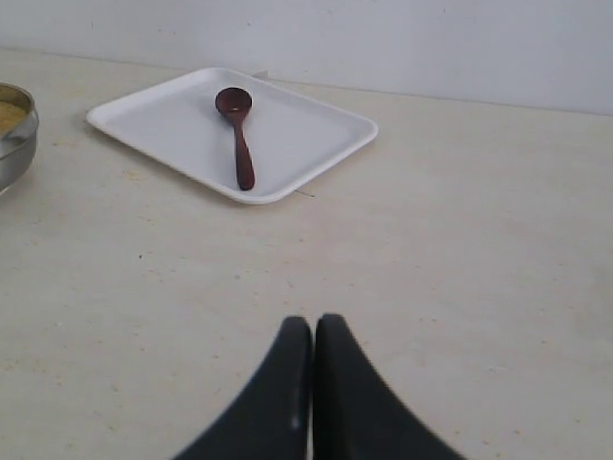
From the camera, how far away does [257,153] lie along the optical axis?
1.759 feet

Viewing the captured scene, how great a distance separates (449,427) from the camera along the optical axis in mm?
305

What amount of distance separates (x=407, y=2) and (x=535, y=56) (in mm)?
152

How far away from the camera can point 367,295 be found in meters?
0.384

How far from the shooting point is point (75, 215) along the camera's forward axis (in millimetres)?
453

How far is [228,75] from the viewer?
2.217 feet

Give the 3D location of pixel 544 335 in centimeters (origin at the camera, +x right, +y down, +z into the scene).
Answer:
(15.3, 6.8, 35.9)

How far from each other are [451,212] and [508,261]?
70 millimetres

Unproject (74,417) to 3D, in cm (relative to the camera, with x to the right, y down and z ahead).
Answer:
(-12.4, 10.1, 30.8)

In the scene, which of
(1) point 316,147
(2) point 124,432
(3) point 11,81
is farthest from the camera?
(3) point 11,81

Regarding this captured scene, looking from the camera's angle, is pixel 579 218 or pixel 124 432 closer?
pixel 124 432

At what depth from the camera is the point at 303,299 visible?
38.0 cm

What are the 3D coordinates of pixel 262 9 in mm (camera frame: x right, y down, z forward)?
(-51, -255, 636)

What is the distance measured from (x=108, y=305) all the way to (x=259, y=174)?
0.186m

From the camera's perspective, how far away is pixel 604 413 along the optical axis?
0.314 meters

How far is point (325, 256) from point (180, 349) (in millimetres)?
127

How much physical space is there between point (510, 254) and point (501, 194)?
0.284ft

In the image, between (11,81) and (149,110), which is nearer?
(149,110)

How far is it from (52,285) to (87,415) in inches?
4.57

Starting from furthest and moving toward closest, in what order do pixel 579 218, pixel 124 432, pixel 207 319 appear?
pixel 579 218
pixel 207 319
pixel 124 432

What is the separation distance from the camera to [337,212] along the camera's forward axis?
463mm

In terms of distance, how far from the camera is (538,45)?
0.589 m

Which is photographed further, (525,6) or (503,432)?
(525,6)
